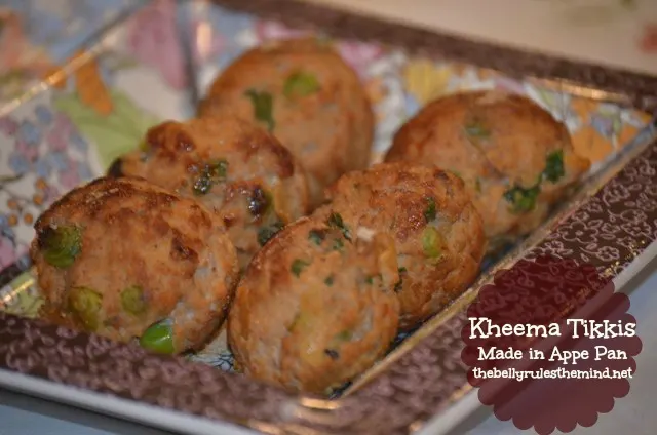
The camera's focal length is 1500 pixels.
The browned meat patty at pixel (136,265) is how far from the camera? Round it. Say it as you would aloud.
Answer:
Twenty-nine centimetres.
Let me know the depth of the green pea at pixel (62,245). Round it. Say it as you would aloud.
Answer:
Thirty centimetres.
How far does the camera sit from the point at (306,309)? Round it. Say it as you would aloud.
Answer:
Twenty-eight centimetres.
Work out how far the point at (268,334) is from the camera's viewpoint. Round it. Say it as you would aloud.
Answer:
Twenty-eight centimetres.
What's the as-the-crow-flies distance from the point at (306,309) to the browned meat patty at pixel (136,265)? Round it. Say it as you would aloud.
Answer:
Four centimetres.
Would the point at (536,271) be more than 60 centimetres from the camera in this shot?
Answer:
No.
